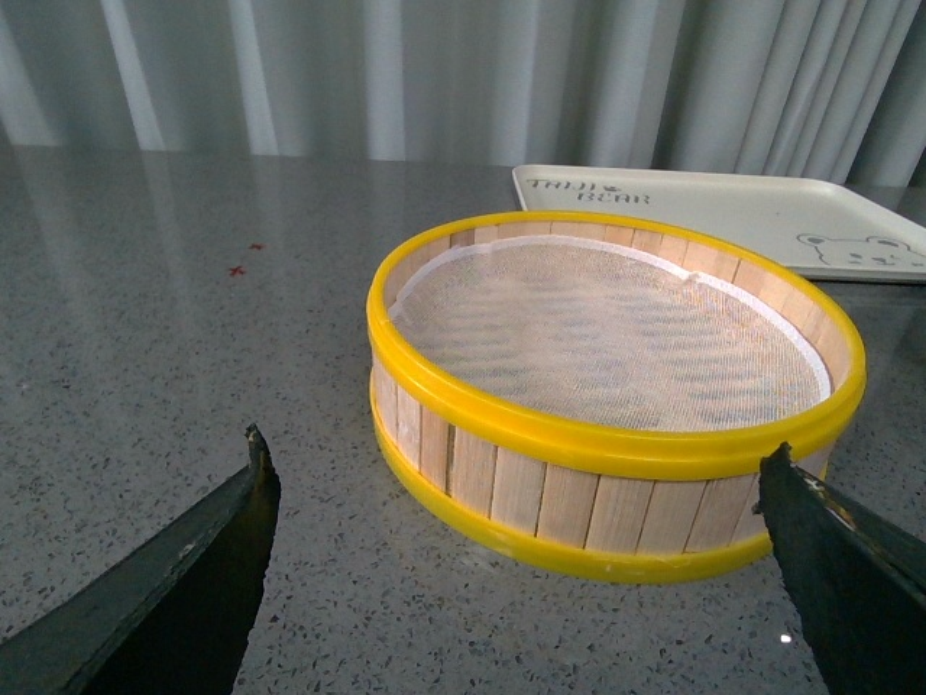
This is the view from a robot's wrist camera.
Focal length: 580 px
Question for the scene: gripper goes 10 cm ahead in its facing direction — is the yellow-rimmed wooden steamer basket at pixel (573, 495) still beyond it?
no
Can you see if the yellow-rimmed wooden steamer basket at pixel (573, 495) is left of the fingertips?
no
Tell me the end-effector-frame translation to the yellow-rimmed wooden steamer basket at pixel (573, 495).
2.8 cm right, 6.6 cm down, 6.5 cm forward
